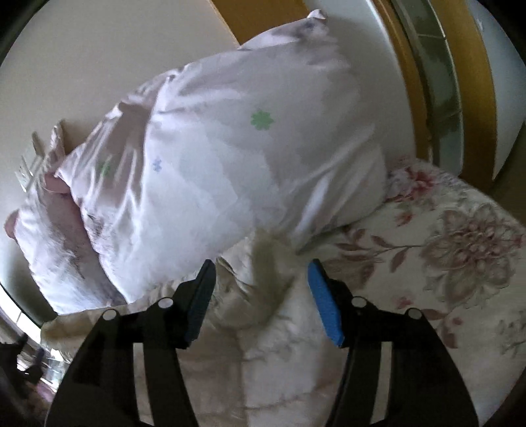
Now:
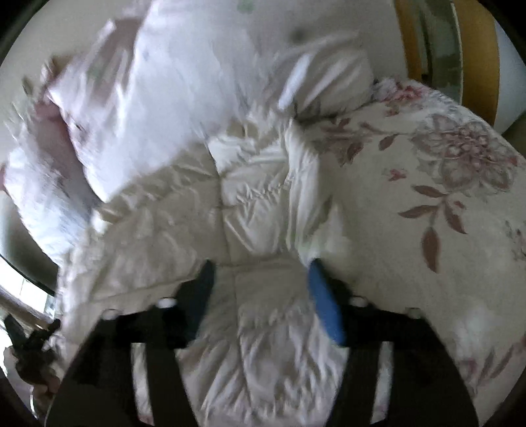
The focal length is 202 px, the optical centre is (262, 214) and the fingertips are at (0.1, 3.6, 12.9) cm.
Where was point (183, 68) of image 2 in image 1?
[198, 193]
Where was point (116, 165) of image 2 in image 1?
[134, 270]
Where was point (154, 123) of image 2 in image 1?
[171, 244]
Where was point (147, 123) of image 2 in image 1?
[164, 243]
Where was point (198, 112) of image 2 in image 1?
[215, 241]
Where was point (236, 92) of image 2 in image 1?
[254, 224]
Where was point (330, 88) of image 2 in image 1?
[346, 205]
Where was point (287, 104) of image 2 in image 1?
[304, 229]
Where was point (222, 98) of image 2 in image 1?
[240, 229]
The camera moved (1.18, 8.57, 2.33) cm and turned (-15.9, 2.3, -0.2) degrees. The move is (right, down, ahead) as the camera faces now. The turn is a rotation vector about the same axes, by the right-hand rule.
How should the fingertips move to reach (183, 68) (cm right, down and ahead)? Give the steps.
Same point in image 1: (198, 193)
Lens distortion: too large to triangulate
Depth by eye ≈ 17.1 cm
Right of the camera ≈ -8.9 cm
Down from the camera ≈ -16.5 cm
Offset = (right, down, depth) − fingertips = (-8.9, -16.5, 17.1) − (0.1, 3.6, 12.9) = (-9.0, -20.1, 4.2) cm
Between the fingers? no
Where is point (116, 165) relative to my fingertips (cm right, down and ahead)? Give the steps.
Same point in image 1: (134, 270)
Lens distortion: too large to triangulate
Depth by eye ≈ 23.6 cm
Right of the camera ≈ -21.6 cm
Down from the camera ≈ -7.3 cm
Offset = (right, down, depth) − fingertips = (-21.6, -7.3, 23.6) − (0.1, 3.6, 12.9) = (-21.7, -10.9, 10.7) cm
Between the fingers? no
